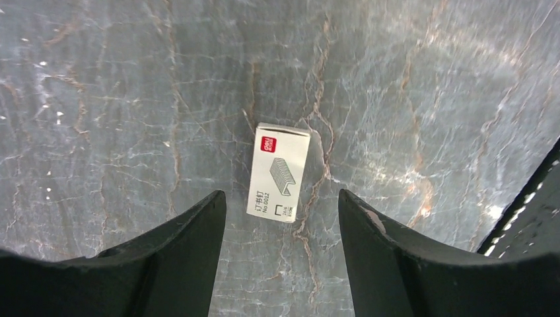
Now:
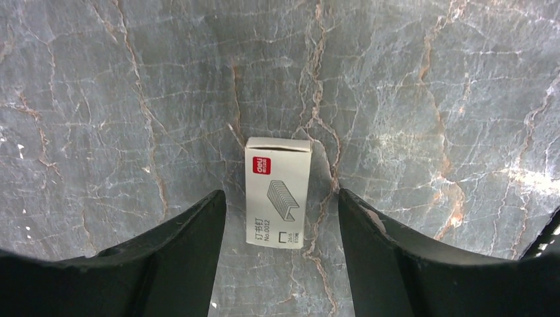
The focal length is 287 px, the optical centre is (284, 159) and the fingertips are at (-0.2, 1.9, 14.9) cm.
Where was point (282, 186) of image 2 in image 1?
[283, 163]
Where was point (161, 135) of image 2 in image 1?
[184, 114]
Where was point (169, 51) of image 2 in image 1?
[203, 45]
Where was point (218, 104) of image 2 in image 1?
[237, 92]
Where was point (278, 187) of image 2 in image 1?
[279, 164]
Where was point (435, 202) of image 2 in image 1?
[409, 193]
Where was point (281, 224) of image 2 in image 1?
[279, 197]
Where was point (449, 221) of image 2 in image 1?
[419, 211]
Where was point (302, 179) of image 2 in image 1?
[300, 159]
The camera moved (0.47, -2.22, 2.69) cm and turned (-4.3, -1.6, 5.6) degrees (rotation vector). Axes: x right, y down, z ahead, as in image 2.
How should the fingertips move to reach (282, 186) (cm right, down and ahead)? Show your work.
Same point in image 1: (283, 163)
Lens distortion: small
Corrected for the turn = (283, 163) rotated by (4.3, 1.6, -5.6) degrees = (290, 141)
Shift in y = 141 - 186 = -45 px
Pixels from centre = 141 - 159 = -18 px
Depth = (focal length * move down - pixels from centre * move ahead) / shift = (287 * (-2.22) - (-18) * 2.69) / (-45) = (-637.14 - (-48.42)) / (-45) = -588.72 / (-45) = 13.1 cm
Right of the camera = (x - centre x) * depth / focal length = (282 - 284) * 13.1 / 287 = -0.1 cm
Down from the camera = (y - centre y) * depth / focal length = (186 - 159) * 13.1 / 287 = 1.2 cm
Offset = (right, down, depth) - fingertips = (-0.1, 1.2, 13.1) - (-0.2, 1.9, 14.9) = (0.1, -0.7, -1.8) cm
Between the fingers? no
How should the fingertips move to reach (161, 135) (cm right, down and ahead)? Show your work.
Same point in image 1: (184, 114)
Lens distortion: small
Corrected for the turn = (184, 114) rotated by (4.3, 1.6, -5.6) degrees = (187, 102)
Shift in y = 102 - 135 = -33 px
Pixels from centre = 102 - 159 = -57 px
Depth = (focal length * move down - pixels from centre * move ahead) / shift = (287 * (-2.22) - (-57) * 2.69) / (-33) = (-637.14 - (-153.33)) / (-33) = -483.81 / (-33) = 14.7 cm
Right of the camera = (x - centre x) * depth / focal length = (161 - 284) * 14.7 / 287 = -6.3 cm
Down from the camera = (y - centre y) * depth / focal length = (135 - 159) * 14.7 / 287 = -1.2 cm
Offset = (right, down, depth) - fingertips = (-6.3, -1.2, 14.7) - (-0.2, 1.9, 14.9) = (-6.1, -3.1, -0.2) cm
Between the fingers? no
